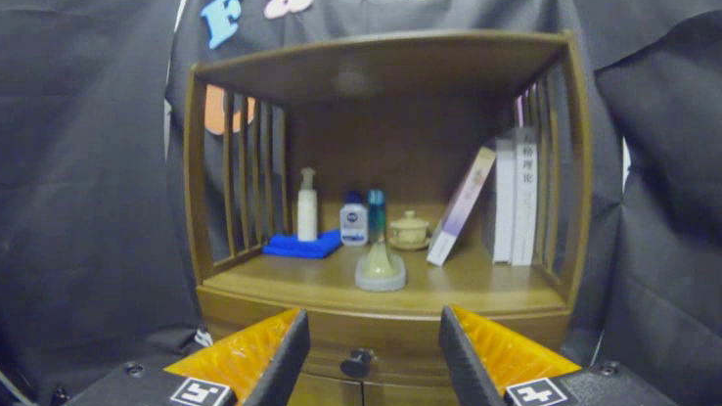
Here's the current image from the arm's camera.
Which is closer to the camera if you compare the wooden cabinet at [384, 300] and the blue cloth at [301, 248]?
=> That's the wooden cabinet.
Which is closer to the camera if you compare the lidded cup at [410, 230] and the spot at [322, 311]?
=> That's the spot at [322, 311].
Which is closer to the camera if you compare the countertop at [449, 283] and the white pump bottle at [307, 204]?
=> That's the countertop.
Which is closer to the camera if you compare the spot at [343, 318] and the spot at [145, 252]?
=> That's the spot at [343, 318].
